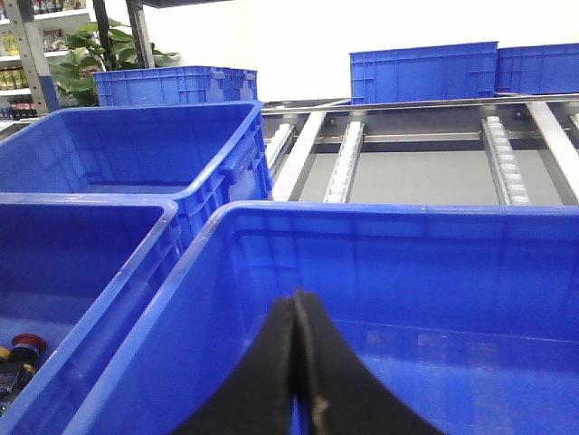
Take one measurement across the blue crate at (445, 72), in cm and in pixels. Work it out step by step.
Physical span ≈ 42.3 cm
Edge pixels: (351, 76), (495, 69)
Span in pixels = √((495 - 351)² + (76 - 69)²) = 144 px
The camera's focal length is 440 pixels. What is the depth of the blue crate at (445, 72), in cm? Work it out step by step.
Distance = focal length × physical span / span in pixels = 440 × 42.3 / 144 = 129.2 cm
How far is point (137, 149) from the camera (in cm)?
86.7
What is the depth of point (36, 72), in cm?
145.9
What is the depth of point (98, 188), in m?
0.903
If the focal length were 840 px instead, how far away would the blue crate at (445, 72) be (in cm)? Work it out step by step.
Distance = focal length × physical span / span in pixels = 840 × 42.3 / 144 = 246.8 cm
